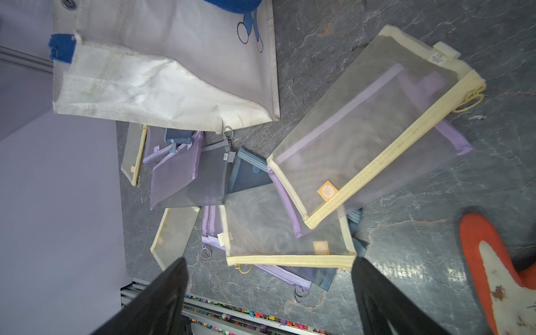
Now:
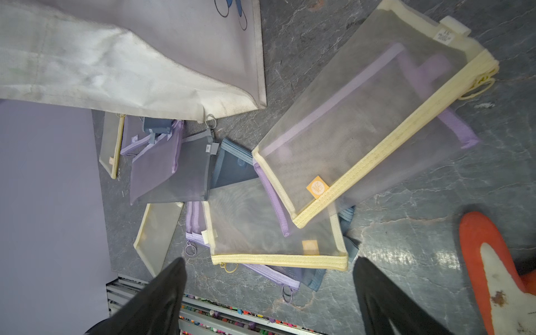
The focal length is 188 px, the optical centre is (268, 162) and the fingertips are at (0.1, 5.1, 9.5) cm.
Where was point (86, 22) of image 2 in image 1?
[145, 55]
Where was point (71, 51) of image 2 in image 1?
[125, 77]
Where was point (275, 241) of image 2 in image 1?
[288, 243]
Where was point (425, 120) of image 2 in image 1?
[423, 130]
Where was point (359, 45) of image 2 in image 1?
[364, 65]
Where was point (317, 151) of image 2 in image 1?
[326, 159]
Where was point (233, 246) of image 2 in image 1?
[247, 247]
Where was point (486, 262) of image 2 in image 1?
[485, 259]
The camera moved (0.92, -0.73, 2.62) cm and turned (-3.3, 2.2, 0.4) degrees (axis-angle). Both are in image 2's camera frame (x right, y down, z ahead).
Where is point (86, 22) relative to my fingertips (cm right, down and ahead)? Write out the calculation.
In image 1: (145, 55)
Lens distortion: small
Without the rotation = (145, 55) rotated by (3.3, -2.2, -0.4) degrees = (129, 38)
Parallax in x = 129 - 86 = 43 px
Pixels from centre = 129 - 268 = -139 px
Depth = (focal length × move right - pixels from centre × move ahead) / parallax = (188 × 0.92 - (-139) × 2.62) / 43 = (172.96 - (-364.18)) / 43 = 537.14 / 43 = 12.5 cm
Right of the camera ≈ -12.2 cm
Down from the camera ≈ -8.7 cm
From the fingertips = (right, down, depth) - fingertips = (-12.2, -8.7, 12.5) - (0.1, 5.1, 9.5) = (-12.3, -13.8, 3.0) cm
Between the fingers? no
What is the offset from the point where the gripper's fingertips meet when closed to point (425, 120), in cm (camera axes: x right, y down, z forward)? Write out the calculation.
In image 1: (423, 130)
Lens distortion: small
Without the rotation = (423, 130) rotated by (3.3, -2.2, -0.4) degrees = (413, 119)
Parallax in x = 413 - 425 = -12 px
Pixels from centre = 413 - 268 = 145 px
Depth = (focal length × move right - pixels from centre × move ahead) / parallax = (188 × 0.92 - 145 × 2.62) / (-12) = (172.96 - 379.9) / (-12) = -206.94 / (-12) = 17.2 cm
Right of the camera ≈ 14.3 cm
Down from the camera ≈ -3.6 cm
From the fingertips = (right, down, depth) - fingertips = (14.3, -3.6, 17.2) - (0.1, 5.1, 9.5) = (14.2, -8.7, 7.7) cm
Between the fingers? no
